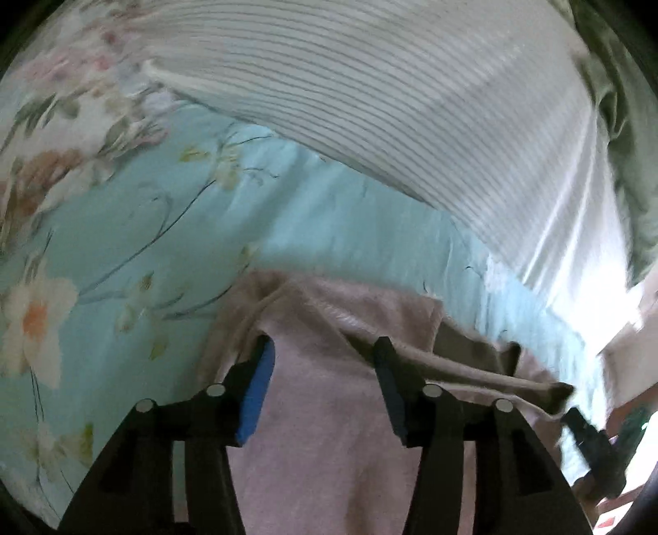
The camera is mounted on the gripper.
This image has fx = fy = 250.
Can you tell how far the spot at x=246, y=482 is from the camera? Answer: 0.104 m.
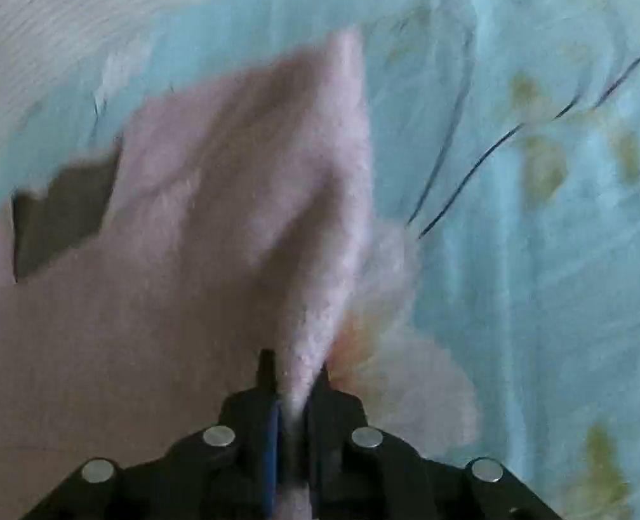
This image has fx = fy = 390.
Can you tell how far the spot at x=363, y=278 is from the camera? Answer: 0.125 m.
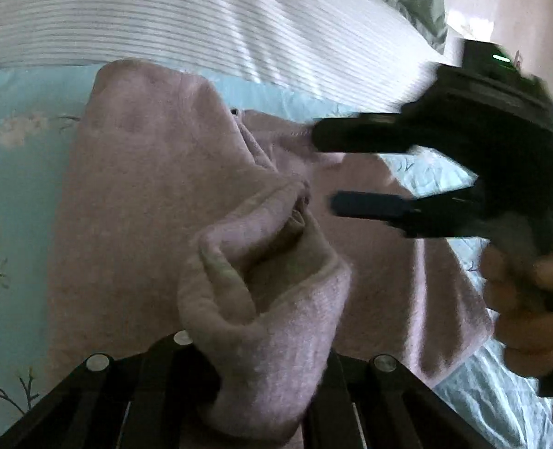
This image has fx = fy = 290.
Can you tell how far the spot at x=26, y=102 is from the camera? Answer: 0.204 m.
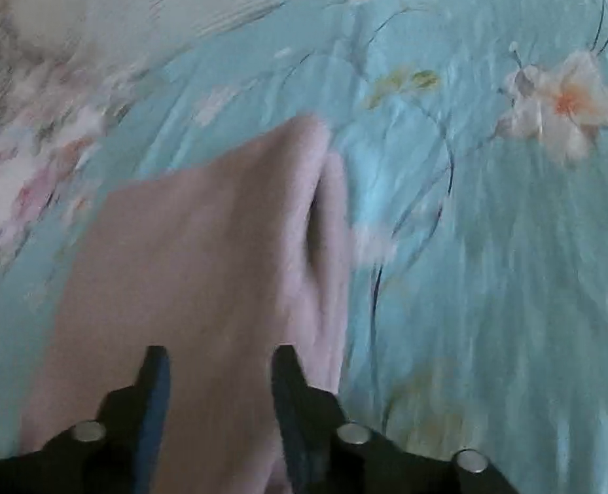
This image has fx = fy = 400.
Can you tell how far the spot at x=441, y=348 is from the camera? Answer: 0.165 m.
